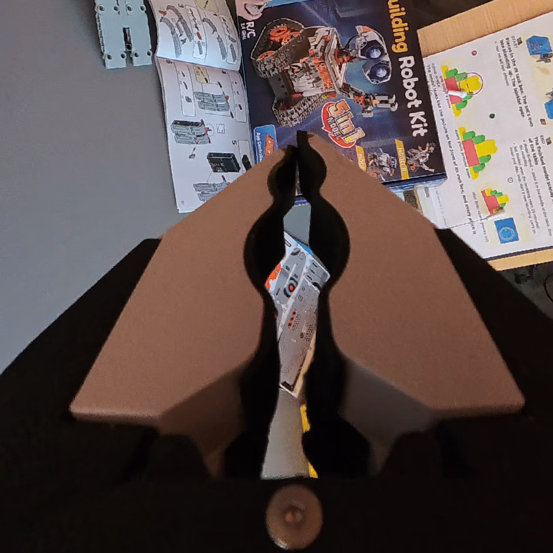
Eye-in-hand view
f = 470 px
70 cm — is the printed box at (336, 62) closer than that to the camera? (yes/no) Answer: yes
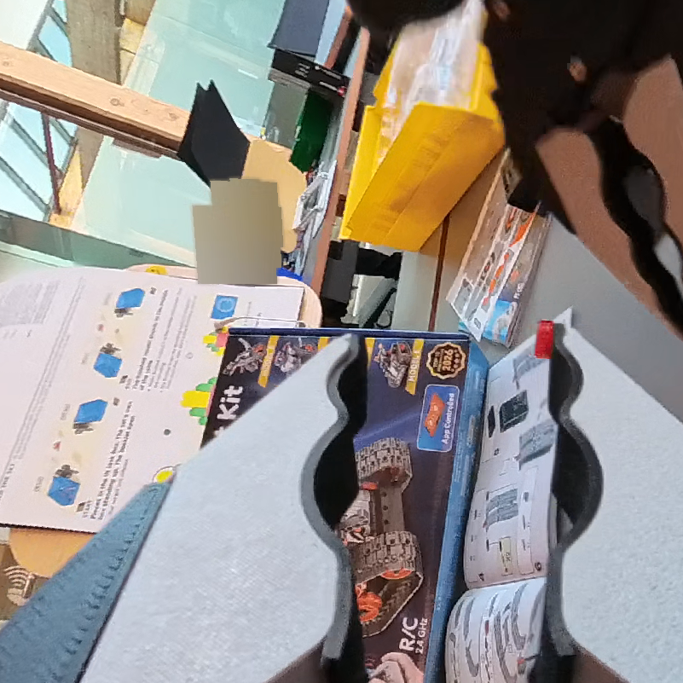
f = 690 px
100 cm — is the blue toy-kit box at (423, 512) closer than that to the camera? (yes/no) Answer: yes
